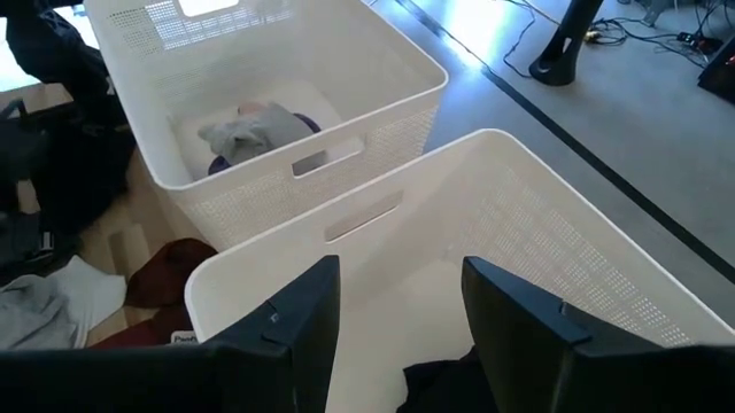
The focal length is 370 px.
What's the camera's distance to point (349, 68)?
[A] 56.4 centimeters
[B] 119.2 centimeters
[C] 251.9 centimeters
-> A
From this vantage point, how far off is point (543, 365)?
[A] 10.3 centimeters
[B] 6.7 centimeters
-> B
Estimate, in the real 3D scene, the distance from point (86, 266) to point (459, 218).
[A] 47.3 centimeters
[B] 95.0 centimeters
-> A
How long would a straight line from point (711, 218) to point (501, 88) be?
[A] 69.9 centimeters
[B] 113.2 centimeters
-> B
